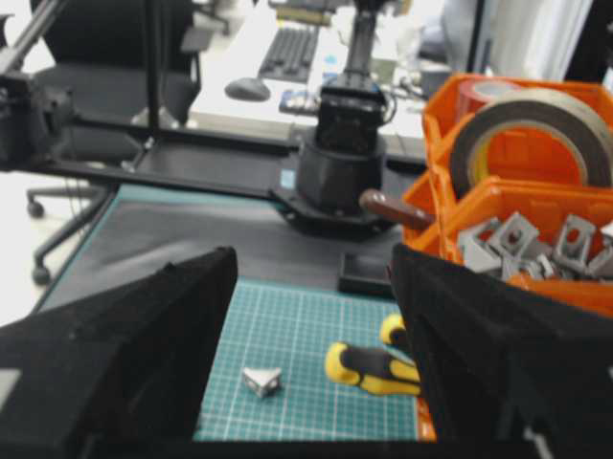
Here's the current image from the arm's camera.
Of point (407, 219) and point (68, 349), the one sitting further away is point (407, 219).
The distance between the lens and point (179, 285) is 4.6in.
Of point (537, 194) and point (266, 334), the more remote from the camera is point (266, 334).
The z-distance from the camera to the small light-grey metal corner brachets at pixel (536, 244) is 15.2in.
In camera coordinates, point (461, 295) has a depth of 4.1in.
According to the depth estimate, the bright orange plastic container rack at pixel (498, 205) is 15.7in from the camera.
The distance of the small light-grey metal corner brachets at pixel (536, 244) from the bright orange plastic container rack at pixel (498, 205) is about 1.4in.
